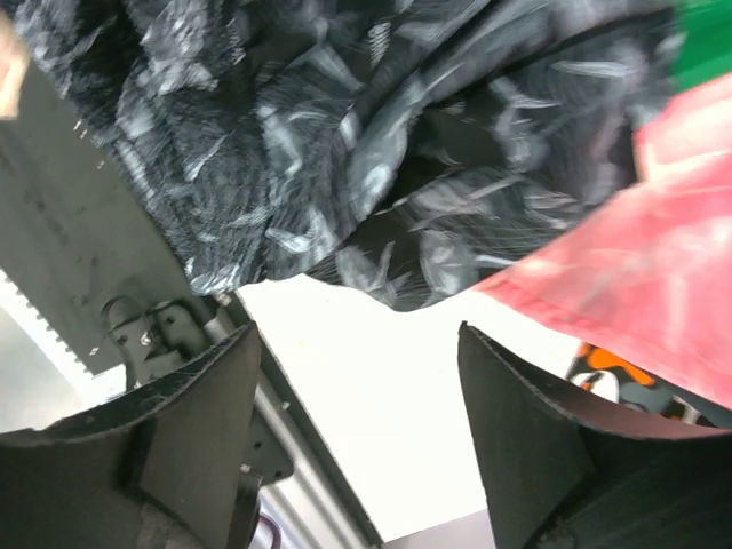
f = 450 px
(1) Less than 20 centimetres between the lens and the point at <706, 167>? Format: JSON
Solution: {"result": false}
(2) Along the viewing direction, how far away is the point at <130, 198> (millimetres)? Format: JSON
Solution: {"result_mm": 300}
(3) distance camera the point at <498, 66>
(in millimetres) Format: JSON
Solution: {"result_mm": 212}
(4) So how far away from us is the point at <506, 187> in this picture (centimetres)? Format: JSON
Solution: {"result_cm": 25.7}
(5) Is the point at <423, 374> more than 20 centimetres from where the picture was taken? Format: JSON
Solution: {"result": true}
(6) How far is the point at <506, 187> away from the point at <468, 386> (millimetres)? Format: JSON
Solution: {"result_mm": 159}
